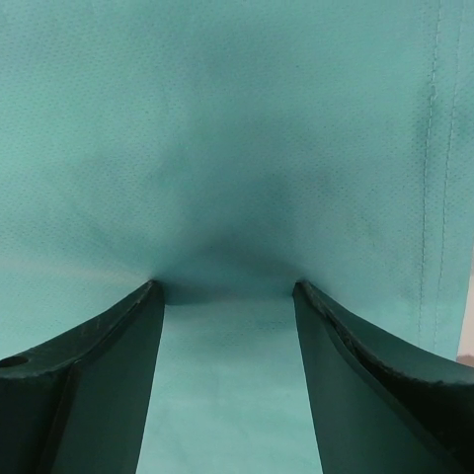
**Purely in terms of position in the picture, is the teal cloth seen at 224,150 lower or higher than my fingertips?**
In the picture, the teal cloth seen at 224,150 appears higher than the fingertips.

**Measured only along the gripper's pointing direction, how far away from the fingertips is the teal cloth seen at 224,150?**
2.2cm or so.

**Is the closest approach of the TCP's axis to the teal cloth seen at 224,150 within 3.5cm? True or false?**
false

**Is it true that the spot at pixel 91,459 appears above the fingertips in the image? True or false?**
False.

